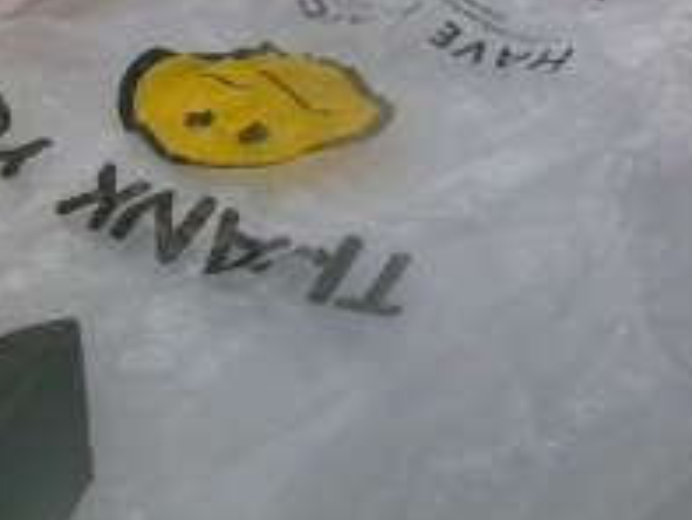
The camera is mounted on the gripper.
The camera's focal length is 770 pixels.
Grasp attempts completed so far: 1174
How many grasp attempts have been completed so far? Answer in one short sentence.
So far, 1174 grasp attempts have been completed.
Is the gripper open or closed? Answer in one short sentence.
It can't be told from this photo, as at most one dark edge of the gripper might be in view.
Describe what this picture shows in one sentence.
A crumpled, translucent whitish plastic bag printed with an upside-down yellow smiley face and black lettering fills the view, with a dark shape at the lower left.
What's the spatial distance between point (440,142) and the bag at pixel (349,412)?
~117 mm
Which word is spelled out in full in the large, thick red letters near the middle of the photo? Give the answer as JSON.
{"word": "THANK", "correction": "The large, thick letters are black, not red."}
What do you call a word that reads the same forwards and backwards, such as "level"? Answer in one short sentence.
It is called a palindrome.
